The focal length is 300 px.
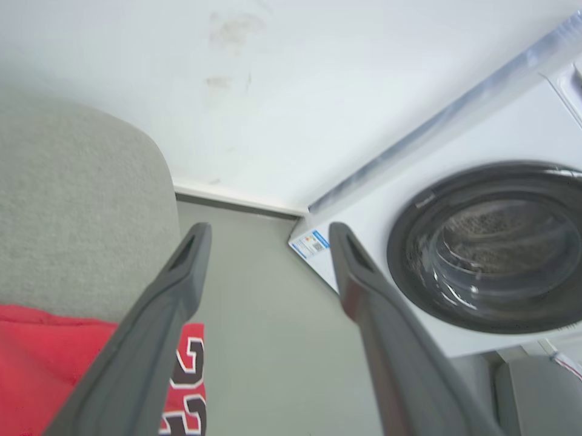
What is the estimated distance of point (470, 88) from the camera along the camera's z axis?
0.543m

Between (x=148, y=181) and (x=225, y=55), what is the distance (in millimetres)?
237

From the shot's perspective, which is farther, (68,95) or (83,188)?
(68,95)

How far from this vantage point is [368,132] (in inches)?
24.28

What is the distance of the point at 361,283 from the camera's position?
0.085 m

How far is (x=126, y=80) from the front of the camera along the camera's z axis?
425 millimetres

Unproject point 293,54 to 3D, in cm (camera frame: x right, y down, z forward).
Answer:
(0.3, -25.4, 45.8)

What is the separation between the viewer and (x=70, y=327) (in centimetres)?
21.0

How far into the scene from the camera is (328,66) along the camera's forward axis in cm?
48.2

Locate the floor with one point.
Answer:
[254, 315]

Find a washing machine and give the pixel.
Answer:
[515, 248]

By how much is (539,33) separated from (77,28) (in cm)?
67.2

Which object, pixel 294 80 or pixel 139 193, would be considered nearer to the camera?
pixel 139 193

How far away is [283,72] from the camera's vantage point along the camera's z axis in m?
0.483

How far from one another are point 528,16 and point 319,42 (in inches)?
12.76

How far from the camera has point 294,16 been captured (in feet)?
1.360

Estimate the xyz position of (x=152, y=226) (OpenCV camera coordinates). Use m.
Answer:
(-0.152, 0.009, 0.314)

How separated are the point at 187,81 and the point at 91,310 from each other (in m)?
0.370
